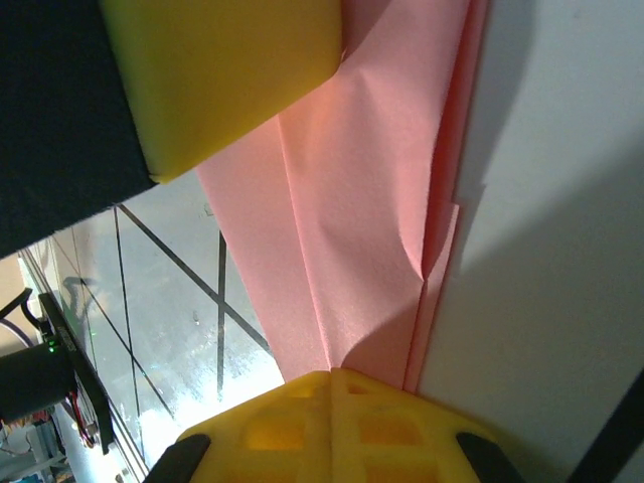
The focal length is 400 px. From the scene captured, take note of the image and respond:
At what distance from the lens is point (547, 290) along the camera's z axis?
55 mm

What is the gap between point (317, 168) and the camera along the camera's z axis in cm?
8.2

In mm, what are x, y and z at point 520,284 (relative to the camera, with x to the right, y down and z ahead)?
(29, 6, 58)

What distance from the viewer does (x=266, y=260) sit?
107 millimetres

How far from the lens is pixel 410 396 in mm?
76

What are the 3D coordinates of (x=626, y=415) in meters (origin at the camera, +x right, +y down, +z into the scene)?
(0.040, 0.022, 0.052)

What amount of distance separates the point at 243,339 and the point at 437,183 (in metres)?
0.086

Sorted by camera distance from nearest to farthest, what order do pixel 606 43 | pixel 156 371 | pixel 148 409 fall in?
pixel 606 43, pixel 156 371, pixel 148 409

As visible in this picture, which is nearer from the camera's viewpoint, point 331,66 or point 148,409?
point 331,66

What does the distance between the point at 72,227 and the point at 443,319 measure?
286mm

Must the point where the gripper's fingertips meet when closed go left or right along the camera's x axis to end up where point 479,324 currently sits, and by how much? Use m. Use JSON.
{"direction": "right", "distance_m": 0.024}

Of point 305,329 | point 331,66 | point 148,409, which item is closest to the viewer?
point 331,66

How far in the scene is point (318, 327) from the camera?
97mm

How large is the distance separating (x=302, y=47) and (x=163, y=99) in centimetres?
2.5

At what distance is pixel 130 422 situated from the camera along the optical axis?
11.37 inches

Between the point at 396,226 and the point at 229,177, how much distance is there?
56mm

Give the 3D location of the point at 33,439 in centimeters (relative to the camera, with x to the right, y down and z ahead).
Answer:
(-80.1, 53.8, 109.5)

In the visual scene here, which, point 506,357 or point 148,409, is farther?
point 148,409

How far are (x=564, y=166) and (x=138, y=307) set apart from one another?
0.667 ft

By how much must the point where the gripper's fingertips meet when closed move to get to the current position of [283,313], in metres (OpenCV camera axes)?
(-0.012, -0.016, 0.013)

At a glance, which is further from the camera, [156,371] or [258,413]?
[156,371]

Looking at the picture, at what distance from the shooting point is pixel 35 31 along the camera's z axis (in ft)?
0.146

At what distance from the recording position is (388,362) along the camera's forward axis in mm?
81

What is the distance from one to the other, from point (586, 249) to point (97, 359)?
369 millimetres

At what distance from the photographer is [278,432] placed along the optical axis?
0.072m

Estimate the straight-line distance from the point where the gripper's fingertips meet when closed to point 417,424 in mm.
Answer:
29

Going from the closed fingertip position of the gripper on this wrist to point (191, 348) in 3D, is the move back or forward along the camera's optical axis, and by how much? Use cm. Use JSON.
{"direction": "forward", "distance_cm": 6.9}
